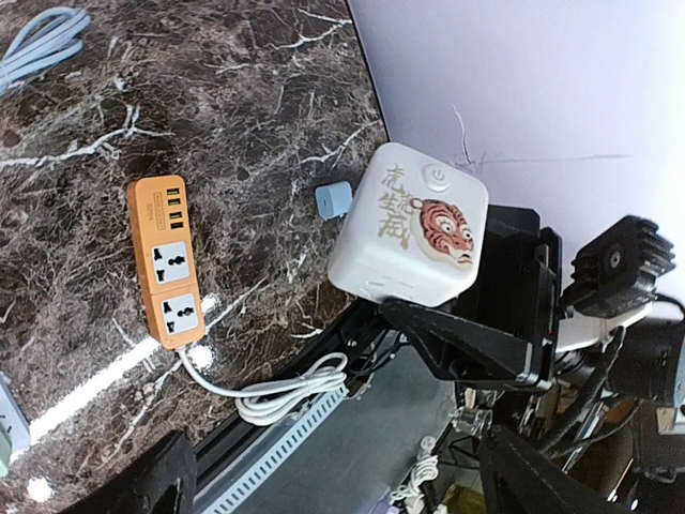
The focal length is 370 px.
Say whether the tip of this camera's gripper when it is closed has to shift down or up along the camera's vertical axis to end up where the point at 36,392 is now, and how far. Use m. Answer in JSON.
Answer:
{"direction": "down", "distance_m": 0.067}

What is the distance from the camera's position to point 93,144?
10.72 inches

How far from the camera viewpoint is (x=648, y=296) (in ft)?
0.374

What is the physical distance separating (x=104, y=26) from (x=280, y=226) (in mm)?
305

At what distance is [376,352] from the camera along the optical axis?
588 mm

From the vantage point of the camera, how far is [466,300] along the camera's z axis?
218 mm

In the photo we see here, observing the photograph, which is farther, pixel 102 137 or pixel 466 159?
pixel 466 159

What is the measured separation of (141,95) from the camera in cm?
30.0

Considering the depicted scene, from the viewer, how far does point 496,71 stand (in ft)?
1.588

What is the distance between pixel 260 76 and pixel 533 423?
3.928 m

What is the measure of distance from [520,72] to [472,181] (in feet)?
1.484

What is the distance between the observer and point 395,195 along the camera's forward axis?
0.478 feet

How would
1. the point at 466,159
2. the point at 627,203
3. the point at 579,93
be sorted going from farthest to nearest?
the point at 466,159 → the point at 627,203 → the point at 579,93

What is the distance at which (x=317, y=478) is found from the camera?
51.6cm

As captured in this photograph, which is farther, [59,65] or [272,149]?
[272,149]

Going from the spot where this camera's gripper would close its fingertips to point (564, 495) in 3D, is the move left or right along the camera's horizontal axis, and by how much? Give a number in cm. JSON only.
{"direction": "right", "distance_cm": 4.5}

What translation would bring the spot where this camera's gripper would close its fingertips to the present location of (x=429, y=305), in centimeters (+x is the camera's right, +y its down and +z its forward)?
(4.2, -3.2, 7.2)

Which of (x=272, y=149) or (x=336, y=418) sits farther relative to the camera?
(x=336, y=418)

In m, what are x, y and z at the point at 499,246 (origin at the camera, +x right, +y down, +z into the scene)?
(0.105, -0.007, 0.217)

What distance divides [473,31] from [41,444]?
758 millimetres

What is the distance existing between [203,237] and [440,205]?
28.3 centimetres

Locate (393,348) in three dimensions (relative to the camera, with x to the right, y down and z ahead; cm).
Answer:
(10.2, 15.4, 61.0)

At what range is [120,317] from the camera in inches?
12.00

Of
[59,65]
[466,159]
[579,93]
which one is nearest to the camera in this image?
[59,65]

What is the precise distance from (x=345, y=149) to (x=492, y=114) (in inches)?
9.97

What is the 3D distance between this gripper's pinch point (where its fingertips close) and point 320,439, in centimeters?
48.0

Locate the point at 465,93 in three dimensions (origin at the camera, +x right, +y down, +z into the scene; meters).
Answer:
(0.217, -0.270, 0.538)
